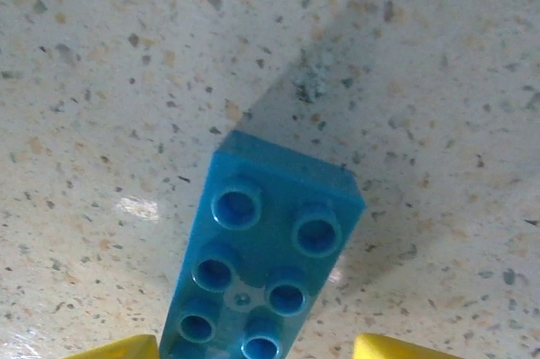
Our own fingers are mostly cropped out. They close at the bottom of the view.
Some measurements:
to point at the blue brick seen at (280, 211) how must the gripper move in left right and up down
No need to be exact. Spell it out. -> zero centimetres right, then four centimetres up
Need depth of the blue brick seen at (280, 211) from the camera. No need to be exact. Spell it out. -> seven centimetres
